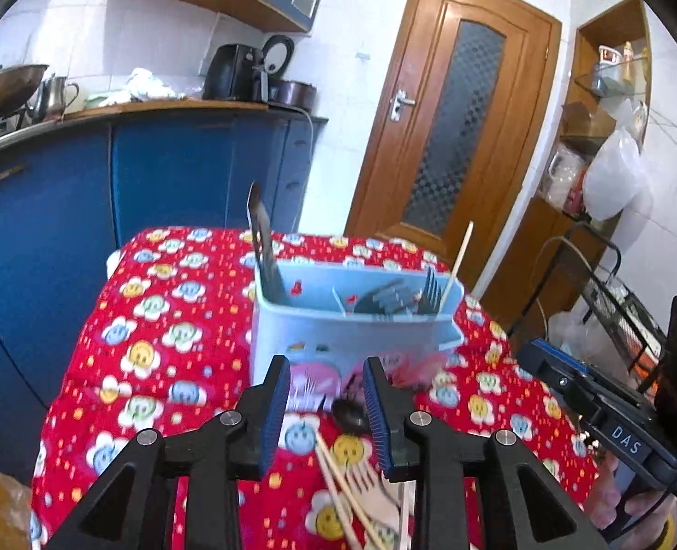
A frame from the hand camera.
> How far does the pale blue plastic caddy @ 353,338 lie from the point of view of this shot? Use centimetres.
18.8 cm
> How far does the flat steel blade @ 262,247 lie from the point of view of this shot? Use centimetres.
18.9 cm
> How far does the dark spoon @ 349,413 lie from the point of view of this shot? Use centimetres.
21.6 cm
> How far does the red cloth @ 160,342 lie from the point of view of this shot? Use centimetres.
23.6 cm
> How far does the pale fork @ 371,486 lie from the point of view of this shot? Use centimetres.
17.3 cm
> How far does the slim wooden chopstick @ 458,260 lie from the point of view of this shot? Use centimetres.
27.4 cm
